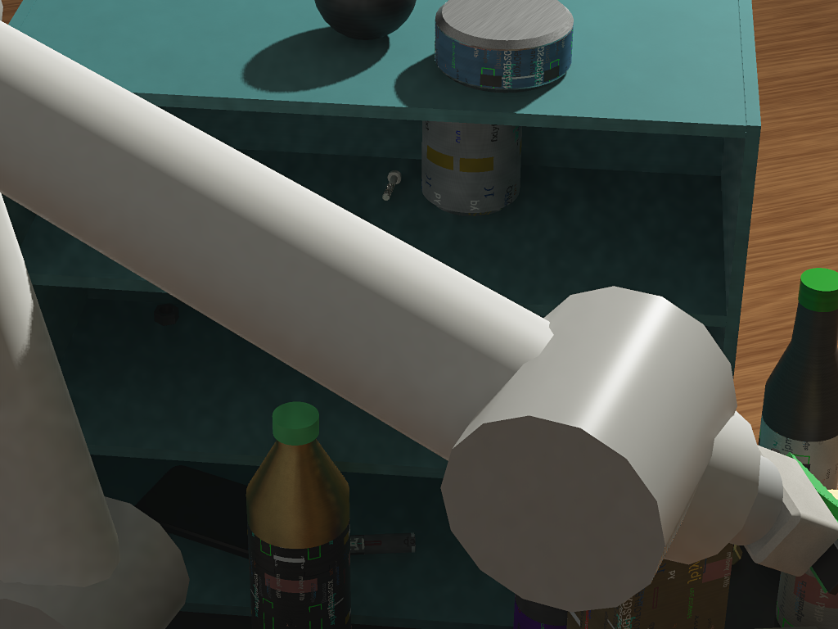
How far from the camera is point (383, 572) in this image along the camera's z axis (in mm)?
1522

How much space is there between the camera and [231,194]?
1.018 m

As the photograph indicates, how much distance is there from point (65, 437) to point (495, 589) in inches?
14.84

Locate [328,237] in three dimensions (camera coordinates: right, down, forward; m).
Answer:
(-0.043, -0.037, 0.995)

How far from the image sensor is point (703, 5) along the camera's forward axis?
1.385 m

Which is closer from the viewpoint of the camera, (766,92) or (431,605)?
(431,605)

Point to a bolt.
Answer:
(393, 180)

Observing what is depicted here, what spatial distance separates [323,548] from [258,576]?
2.15 inches

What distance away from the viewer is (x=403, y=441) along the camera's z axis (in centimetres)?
143.1

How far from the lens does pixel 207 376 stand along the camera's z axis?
1493 millimetres

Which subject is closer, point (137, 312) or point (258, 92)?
point (258, 92)

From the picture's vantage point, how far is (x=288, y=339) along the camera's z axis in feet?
3.268

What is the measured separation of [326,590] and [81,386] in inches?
9.36

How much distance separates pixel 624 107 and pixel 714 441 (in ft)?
1.177

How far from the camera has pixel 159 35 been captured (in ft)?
4.396

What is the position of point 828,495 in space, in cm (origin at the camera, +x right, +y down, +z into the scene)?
(20.8, 9.2, 106.8)

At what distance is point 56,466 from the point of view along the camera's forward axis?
49.97 inches

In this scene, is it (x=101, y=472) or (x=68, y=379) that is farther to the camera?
(x=101, y=472)
